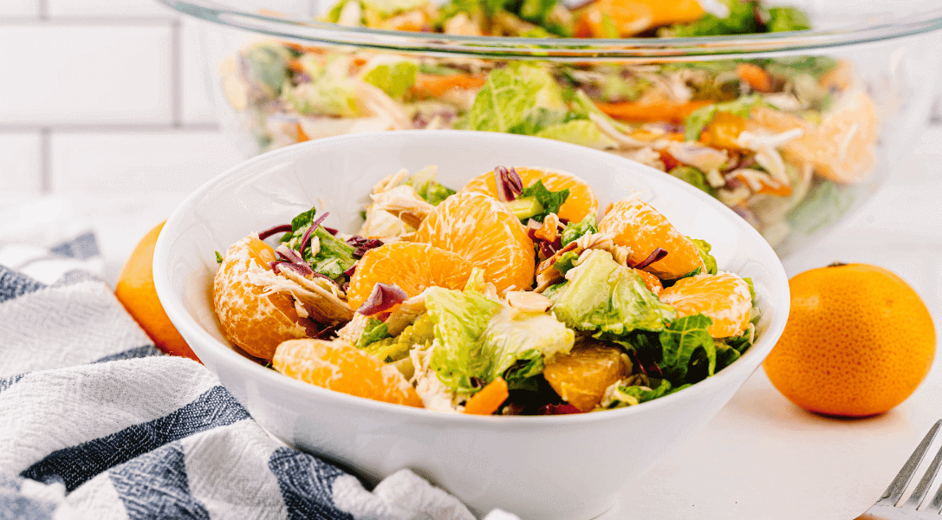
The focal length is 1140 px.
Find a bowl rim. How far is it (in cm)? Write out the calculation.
Pixel: (421, 412)
Edge pixels: (152, 271), (783, 328)
Apparent size = sqrt((783 - 152)**2 + (328 - 271)**2) = 634 px
Real size ~ 18.1 cm
Depth = focal length * real size / apparent size = 1140 * 18.1 / 634 = 32.5 cm
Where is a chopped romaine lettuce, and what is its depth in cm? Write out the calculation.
Pixel: (608, 300)
Edge pixels: (544, 293), (673, 317)
Apparent size = sqrt((673 - 544)**2 + (317 - 293)**2) = 131 px
Real size ~ 3.9 cm
Depth = focal length * real size / apparent size = 1140 * 3.9 / 131 = 33.9 cm
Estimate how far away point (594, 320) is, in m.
0.337
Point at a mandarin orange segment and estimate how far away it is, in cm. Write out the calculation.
Pixel: (343, 369)
Edge pixels: (275, 350), (420, 398)
Apparent size = sqrt((420 - 275)**2 + (398 - 350)**2) = 153 px
Real size ~ 4.3 cm
Depth = focal length * real size / apparent size = 1140 * 4.3 / 153 = 32.0 cm
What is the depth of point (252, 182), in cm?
41.6
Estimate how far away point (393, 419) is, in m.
0.304
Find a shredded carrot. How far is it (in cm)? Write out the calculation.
Pixel: (651, 110)
Edge pixels: (599, 109), (711, 101)
Apparent size = sqrt((711 - 599)**2 + (109 - 101)**2) = 112 px
Real size ~ 5.0 cm
Depth = focal length * real size / apparent size = 1140 * 5.0 / 112 = 50.9 cm
